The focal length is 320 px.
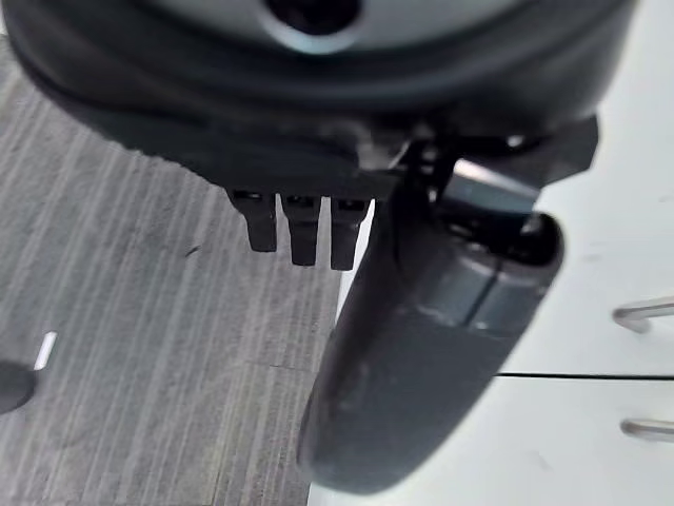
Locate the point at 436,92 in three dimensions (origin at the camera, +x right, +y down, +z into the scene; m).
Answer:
(0.012, -0.024, 0.045)

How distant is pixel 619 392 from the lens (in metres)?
0.186

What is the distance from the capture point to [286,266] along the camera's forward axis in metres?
0.615

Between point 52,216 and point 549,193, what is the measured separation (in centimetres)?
62.1

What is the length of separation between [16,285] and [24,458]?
0.723 feet

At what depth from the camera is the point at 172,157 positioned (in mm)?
62

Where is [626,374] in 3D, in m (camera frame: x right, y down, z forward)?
(0.160, 0.064, 0.184)

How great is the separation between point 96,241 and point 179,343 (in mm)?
193

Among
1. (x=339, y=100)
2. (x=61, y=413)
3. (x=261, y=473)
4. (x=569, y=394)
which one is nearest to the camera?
(x=339, y=100)

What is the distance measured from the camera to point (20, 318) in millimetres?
417

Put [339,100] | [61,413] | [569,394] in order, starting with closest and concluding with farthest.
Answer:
[339,100], [569,394], [61,413]

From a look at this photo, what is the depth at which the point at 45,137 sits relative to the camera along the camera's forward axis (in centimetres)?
47.3

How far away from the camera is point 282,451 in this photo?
529 millimetres

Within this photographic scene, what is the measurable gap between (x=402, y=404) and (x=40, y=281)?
0.574 metres

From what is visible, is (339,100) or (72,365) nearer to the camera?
(339,100)

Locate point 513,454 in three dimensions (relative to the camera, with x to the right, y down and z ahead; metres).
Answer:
(0.124, 0.144, 0.242)

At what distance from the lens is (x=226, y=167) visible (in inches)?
2.56

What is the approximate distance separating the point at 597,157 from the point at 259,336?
1.686 feet

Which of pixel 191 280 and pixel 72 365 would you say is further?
pixel 191 280

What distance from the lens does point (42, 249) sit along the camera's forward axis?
44.5 cm

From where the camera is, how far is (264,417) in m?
0.530

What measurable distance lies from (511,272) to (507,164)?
0.017m

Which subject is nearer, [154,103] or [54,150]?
[154,103]
